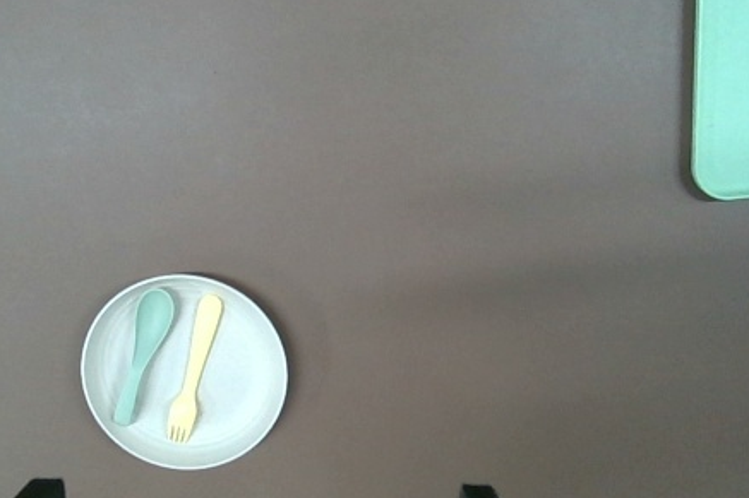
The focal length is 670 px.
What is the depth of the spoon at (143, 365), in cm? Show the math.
Real span ≈ 14.0 cm
Edge pixels: (130, 424), (160, 290)
Apparent span = √((160 − 130)² + (424 − 290)²) = 137 px
Distance from the camera = focal length × real span ÷ apparent span = 670 × 14.0 ÷ 137 = 68.5 cm
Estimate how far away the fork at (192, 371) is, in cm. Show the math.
Real span ≈ 15.7 cm
Edge pixels: (175, 442), (212, 294)
Apparent span = √((212 − 175)² + (442 − 294)²) = 153 px
Distance from the camera = focal length × real span ÷ apparent span = 670 × 15.7 ÷ 153 = 68.8 cm
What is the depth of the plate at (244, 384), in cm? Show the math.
Real span ≈ 20.1 cm
Edge pixels: (91, 325), (277, 418)
Apparent span = √((277 − 91)² + (418 − 325)²) = 208 px
Distance from the camera = focal length × real span ÷ apparent span = 670 × 20.1 ÷ 208 = 64.7 cm
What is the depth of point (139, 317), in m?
0.64
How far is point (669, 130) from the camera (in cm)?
61.3
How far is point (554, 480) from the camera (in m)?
0.68
